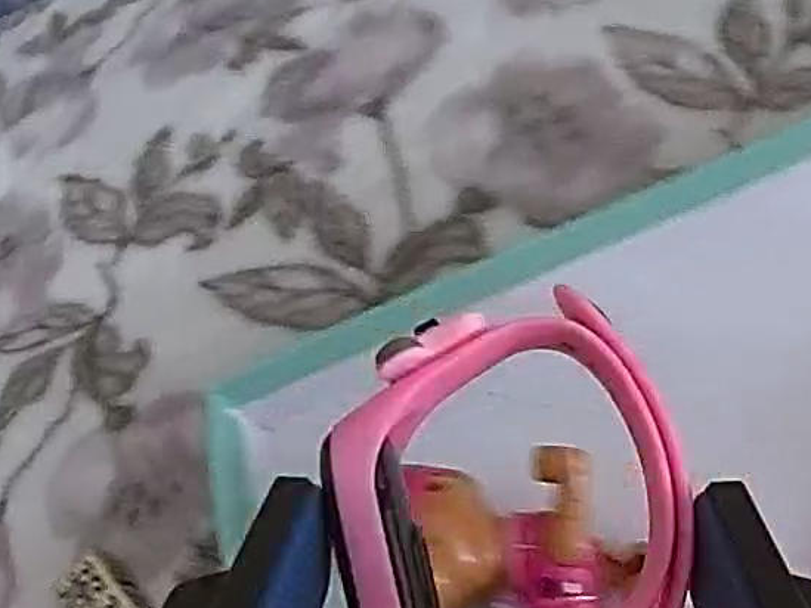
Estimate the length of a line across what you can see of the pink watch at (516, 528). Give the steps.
Physical size ≈ 4.7 cm
Edges: (345, 578), (686, 480)
Size in the image = √((686 - 345)² + (578 - 480)²) = 355 px
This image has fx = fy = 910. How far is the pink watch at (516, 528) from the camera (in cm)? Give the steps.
Depth = focal length · physical size / size in the image = 910 · 4.7 / 355 = 12.0 cm
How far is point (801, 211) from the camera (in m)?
0.248
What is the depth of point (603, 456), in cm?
22.9
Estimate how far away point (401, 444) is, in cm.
12.6
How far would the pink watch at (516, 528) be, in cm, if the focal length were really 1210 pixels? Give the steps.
Depth = focal length · physical size / size in the image = 1210 · 4.7 / 355 = 16.0 cm
